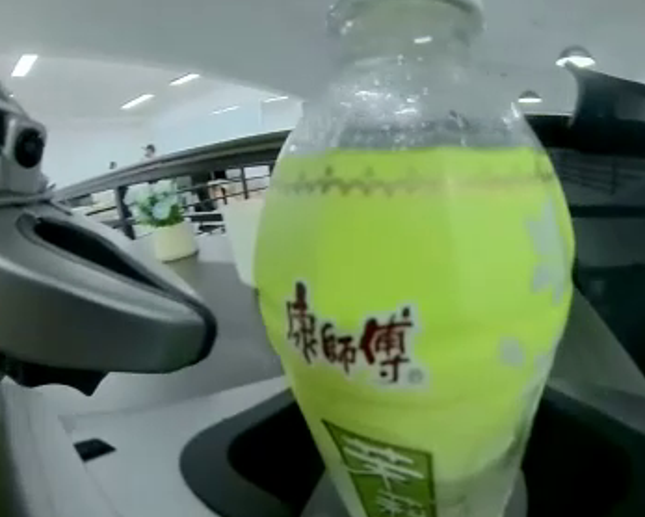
Find the distance between point (629, 144) and point (541, 12). Give it in inches.
Answer: The distance is about 155.4 in.
Hey, which is nearer the camera, point (229, 344) or point (183, 248)?
Answer: Should be point (229, 344).
Point (629, 144) is how far from the camera, in inches?
Answer: It's about 11.3 in away.
Point (225, 244) or point (242, 270), farther from camera?
Answer: That's point (225, 244).
